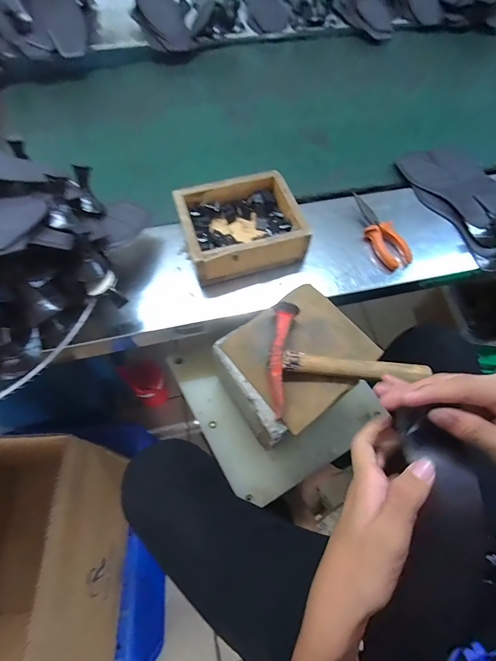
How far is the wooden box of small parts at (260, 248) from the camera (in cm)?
55.5
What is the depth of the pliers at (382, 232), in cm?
57.3
